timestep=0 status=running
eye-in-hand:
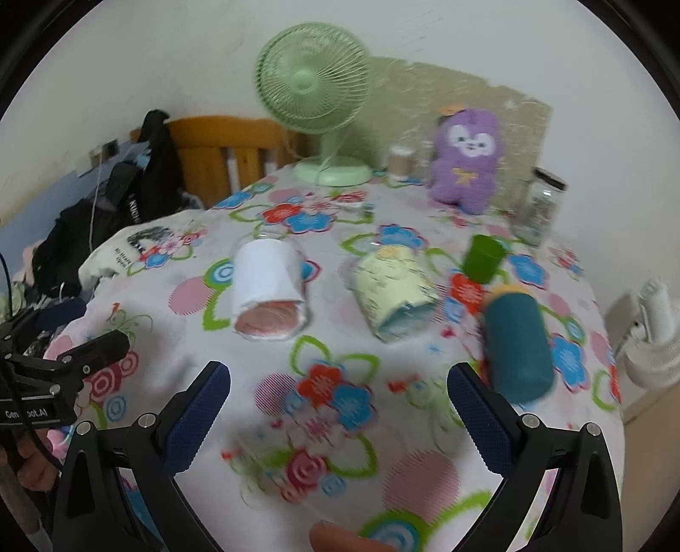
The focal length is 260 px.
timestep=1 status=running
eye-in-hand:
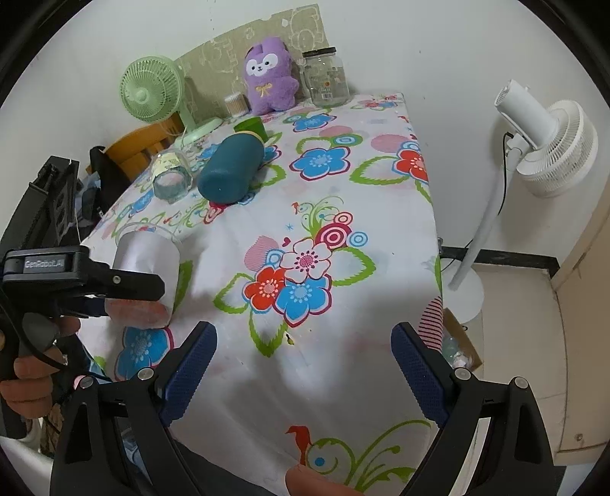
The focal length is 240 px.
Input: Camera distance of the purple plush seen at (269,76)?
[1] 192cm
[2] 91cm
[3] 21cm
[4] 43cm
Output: 4
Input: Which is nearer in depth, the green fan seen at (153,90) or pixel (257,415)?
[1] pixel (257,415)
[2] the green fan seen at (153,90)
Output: 1
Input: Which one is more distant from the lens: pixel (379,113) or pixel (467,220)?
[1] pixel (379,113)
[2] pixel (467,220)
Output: 2
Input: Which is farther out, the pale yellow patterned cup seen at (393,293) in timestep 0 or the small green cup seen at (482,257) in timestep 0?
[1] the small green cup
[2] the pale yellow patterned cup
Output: 1
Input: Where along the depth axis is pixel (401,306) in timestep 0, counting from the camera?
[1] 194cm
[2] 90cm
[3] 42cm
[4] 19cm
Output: 4
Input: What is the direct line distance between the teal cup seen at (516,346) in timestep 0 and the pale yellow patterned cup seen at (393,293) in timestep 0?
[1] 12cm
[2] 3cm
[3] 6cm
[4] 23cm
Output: 1
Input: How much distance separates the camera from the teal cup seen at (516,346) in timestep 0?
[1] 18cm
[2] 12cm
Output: 1
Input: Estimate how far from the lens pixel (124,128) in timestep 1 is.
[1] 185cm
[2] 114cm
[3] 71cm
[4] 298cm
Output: 3
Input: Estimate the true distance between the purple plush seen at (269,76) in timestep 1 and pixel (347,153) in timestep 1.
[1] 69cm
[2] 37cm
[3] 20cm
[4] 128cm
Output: 2
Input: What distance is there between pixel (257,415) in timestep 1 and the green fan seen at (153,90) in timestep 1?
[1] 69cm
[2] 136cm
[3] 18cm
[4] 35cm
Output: 1
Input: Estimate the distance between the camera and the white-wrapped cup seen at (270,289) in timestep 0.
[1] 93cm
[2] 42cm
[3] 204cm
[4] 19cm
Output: 4
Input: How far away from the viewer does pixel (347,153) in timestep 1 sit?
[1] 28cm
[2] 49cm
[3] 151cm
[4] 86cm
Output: 1
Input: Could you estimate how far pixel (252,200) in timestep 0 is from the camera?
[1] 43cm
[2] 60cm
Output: 1
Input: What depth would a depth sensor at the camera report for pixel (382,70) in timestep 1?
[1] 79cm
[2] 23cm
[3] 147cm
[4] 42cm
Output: 4
